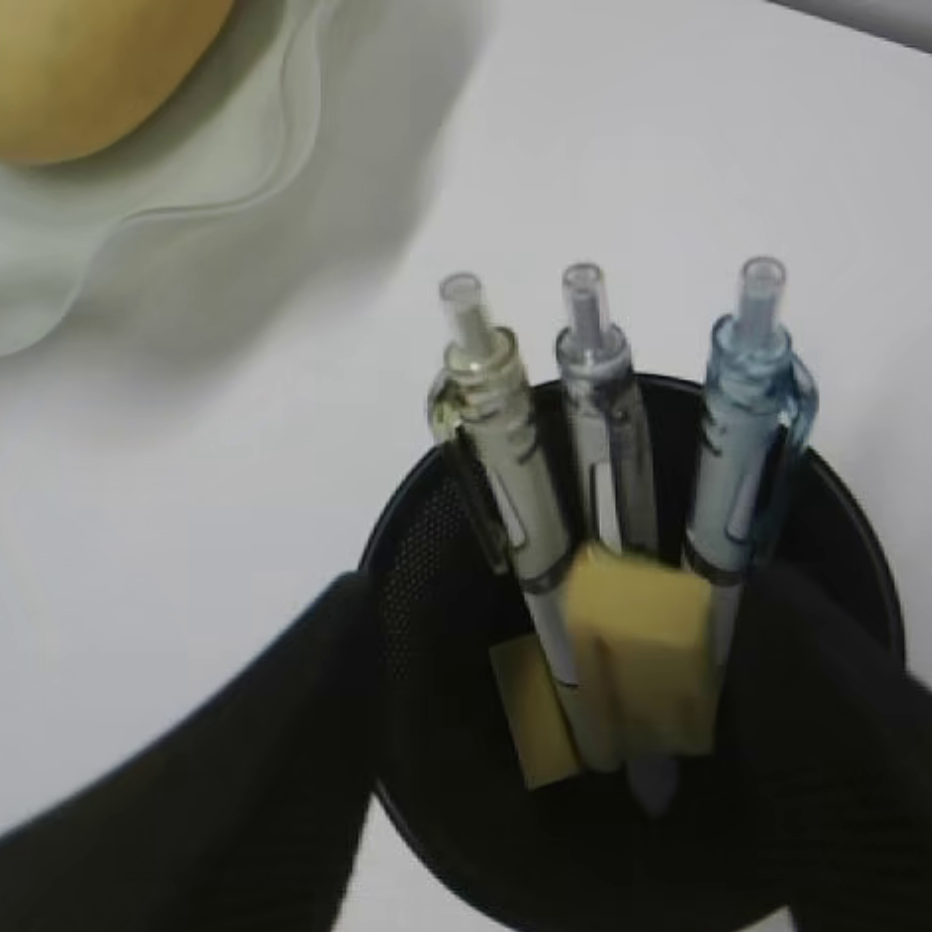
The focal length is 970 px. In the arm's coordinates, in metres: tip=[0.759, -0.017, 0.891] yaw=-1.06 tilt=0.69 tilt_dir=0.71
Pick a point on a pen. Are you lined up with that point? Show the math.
Pen: pixel (758, 386)
Where the gripper would land if it went straight down: (591, 649)
Offset right in the image ≈ 0.024 m
Offset up in the image ≈ 0.029 m
Image right, in the arm's axes = (cos(yaw), sin(yaw)) = (cos(-1.06), sin(-1.06)) = (0.489, -0.872)
Image up, in the arm's axes = (-sin(yaw), cos(yaw)) = (0.872, 0.489)
Move = offset right · image right + offset up · image up = 0.024 · (0.489, -0.872) + 0.029 · (0.872, 0.489) = (0.037, -0.007) m
Goal = tip + move = (0.759, -0.017) + (0.037, -0.007) = (0.796, -0.024) m
Distance to move = √(0.037² + (-0.007)²) = 0.038 m
Lined up (within 0.02 m)? 0.038 ≥ 0.02, so no
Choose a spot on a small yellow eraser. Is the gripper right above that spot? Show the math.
Small yellow eraser: pixel (636, 614)
Where the gripper would land if it went straight down: (591, 649)
Offset right in the image ≈ 0.007 m
Offset up in the image ≈ 0.006 m
Image right, in the arm's axes = (cos(yaw), sin(yaw)) = (cos(-1.06), sin(-1.06)) = (0.489, -0.872)
Image up, in the arm's axes = (-sin(yaw), cos(yaw)) = (0.872, 0.489)
Move = offset right · image right + offset up · image up = 0.007 · (0.489, -0.872) + 0.006 · (0.872, 0.489) = (0.009, -0.003) m
Goal = tip + move = (0.759, -0.017) + (0.009, -0.003) = (0.768, -0.020) m
Distance to move = √(0.009² + (-0.003)²) = 0.009 m
Lined up (within 0.02 m)? 0.009 < 0.02, so yes
